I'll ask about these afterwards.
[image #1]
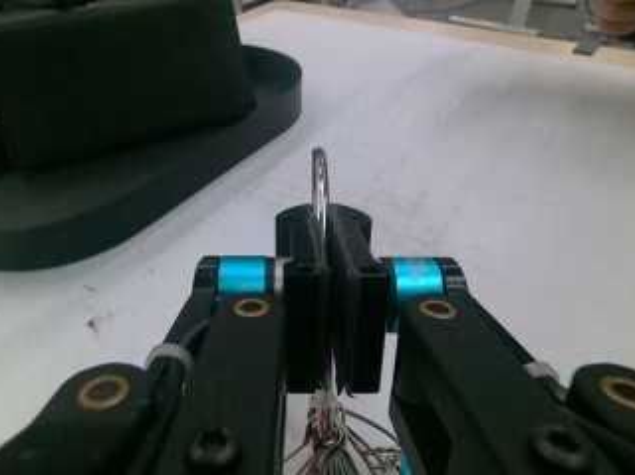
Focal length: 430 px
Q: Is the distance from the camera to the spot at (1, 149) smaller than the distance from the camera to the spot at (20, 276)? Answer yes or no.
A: No
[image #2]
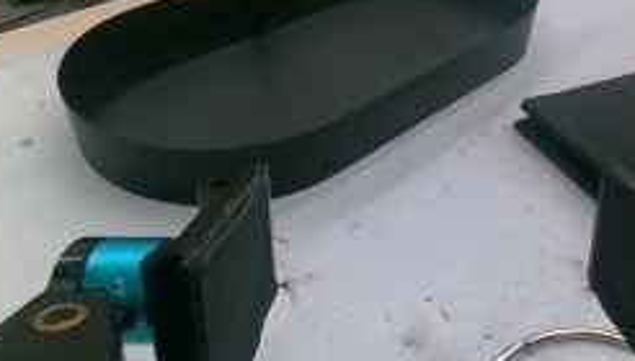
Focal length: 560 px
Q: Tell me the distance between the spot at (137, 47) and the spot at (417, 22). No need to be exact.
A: About 7 inches
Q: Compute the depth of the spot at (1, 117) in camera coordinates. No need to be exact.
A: About 12 inches
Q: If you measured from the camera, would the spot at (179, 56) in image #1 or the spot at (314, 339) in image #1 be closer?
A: The spot at (314, 339) in image #1
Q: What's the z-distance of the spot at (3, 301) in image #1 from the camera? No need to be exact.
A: About 8 inches
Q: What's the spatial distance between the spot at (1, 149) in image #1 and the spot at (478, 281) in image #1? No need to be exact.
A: About 13 inches
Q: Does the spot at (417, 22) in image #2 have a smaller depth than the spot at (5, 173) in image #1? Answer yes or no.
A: No
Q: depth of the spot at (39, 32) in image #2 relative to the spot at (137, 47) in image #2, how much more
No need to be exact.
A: About 3 inches
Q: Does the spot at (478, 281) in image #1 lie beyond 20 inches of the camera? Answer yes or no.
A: No
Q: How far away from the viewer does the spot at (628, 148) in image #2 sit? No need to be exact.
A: About 10 inches
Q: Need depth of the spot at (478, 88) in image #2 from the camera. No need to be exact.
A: About 12 inches
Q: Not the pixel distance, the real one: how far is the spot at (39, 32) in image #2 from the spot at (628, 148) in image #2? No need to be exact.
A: About 15 inches
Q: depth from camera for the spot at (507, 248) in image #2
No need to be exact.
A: About 9 inches
